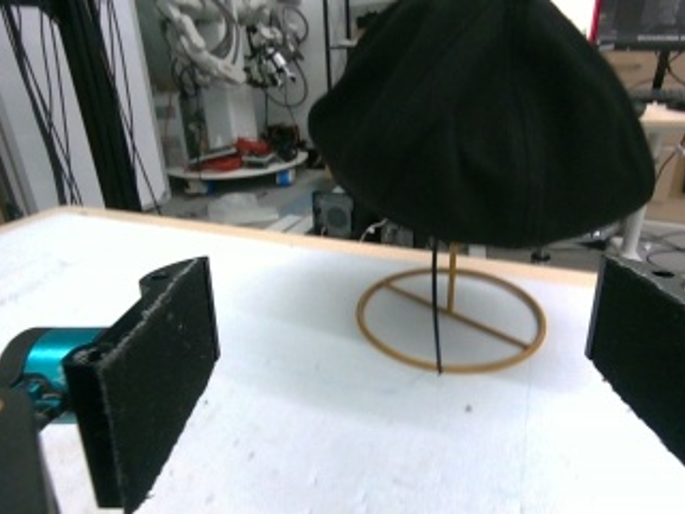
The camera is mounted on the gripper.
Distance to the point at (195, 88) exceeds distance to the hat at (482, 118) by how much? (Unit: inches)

About 106.9 inches

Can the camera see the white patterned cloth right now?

No

